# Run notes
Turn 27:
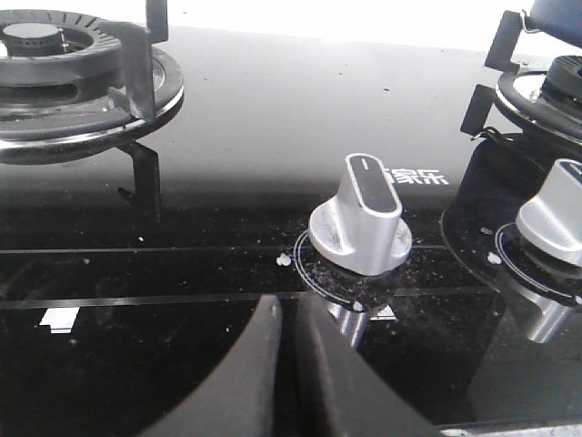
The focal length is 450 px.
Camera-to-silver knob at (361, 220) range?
approx. 6.5 in
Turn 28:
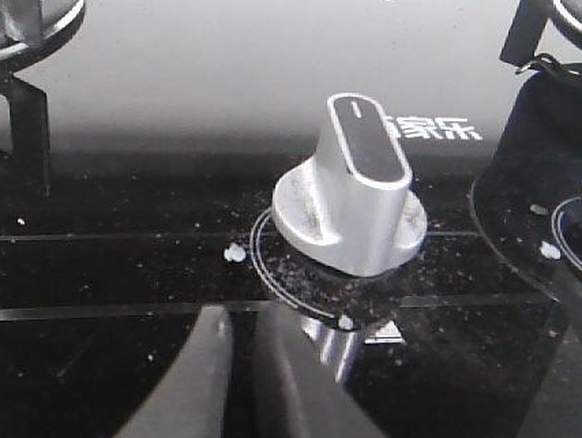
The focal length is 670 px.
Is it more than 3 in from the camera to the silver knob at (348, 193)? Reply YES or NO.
YES
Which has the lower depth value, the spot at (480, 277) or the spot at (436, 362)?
the spot at (436, 362)
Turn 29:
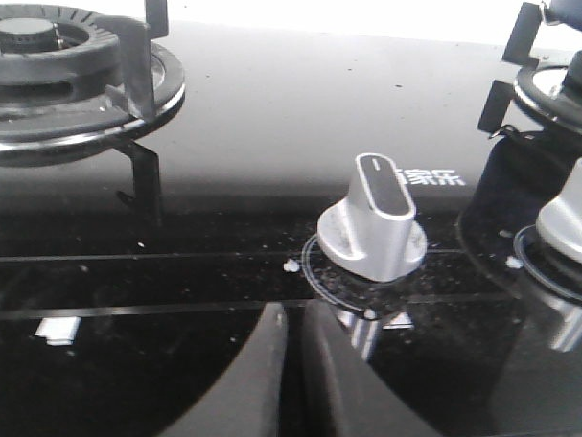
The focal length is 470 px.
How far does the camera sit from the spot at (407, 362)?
approx. 6.3 in
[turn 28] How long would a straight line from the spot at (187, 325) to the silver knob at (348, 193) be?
approx. 2.0 in
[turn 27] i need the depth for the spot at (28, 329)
approx. 5.9 in
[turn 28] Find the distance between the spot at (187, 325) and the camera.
approx. 6.7 in
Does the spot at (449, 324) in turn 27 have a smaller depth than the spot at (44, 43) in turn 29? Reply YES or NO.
YES
